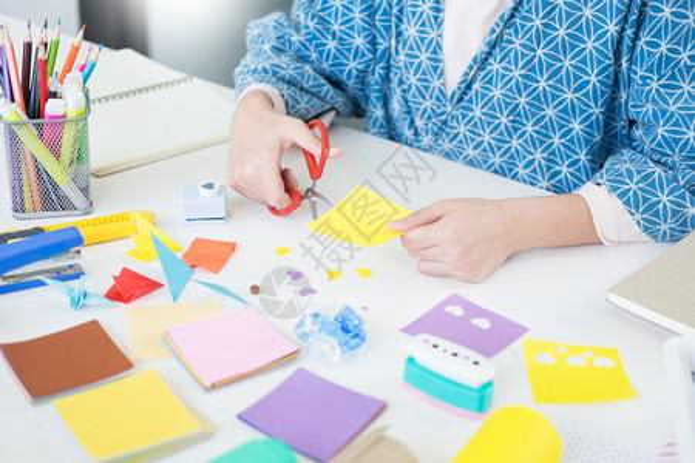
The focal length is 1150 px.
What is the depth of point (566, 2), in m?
0.97
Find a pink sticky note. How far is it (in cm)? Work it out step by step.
Location: (229, 346)
Endpoints: (172, 348), (298, 348)
Apparent size = 298 − 172 = 126 px
Real size ≈ 8.2 cm
Depth = focal length × real size / apparent size = 1150 × 8.2 / 126 = 74.8 cm
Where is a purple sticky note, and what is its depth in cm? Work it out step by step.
Location: (468, 326)
Endpoints: (413, 321), (521, 335)
Apparent size = √((521 − 413)² + (335 − 321)²) = 109 px
Real size ≈ 7.4 cm
Depth = focal length × real size / apparent size = 1150 × 7.4 / 109 = 78.1 cm
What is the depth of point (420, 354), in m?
0.71
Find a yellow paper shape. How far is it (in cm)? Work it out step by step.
Location: (575, 372)
Endpoints: (527, 364), (630, 385)
Apparent size = √((630 − 527)² + (385 − 364)²) = 105 px
Real size ≈ 6.8 cm
Depth = focal length × real size / apparent size = 1150 × 6.8 / 105 = 74.5 cm
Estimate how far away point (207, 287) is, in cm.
81.0
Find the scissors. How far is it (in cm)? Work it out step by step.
Location: (314, 176)
Endpoints: (286, 215), (325, 125)
Apparent size = √((325 − 286)² + (215 − 125)²) = 98 px
Real size ≈ 7.9 cm
Depth = focal length × real size / apparent size = 1150 × 7.9 / 98 = 92.7 cm
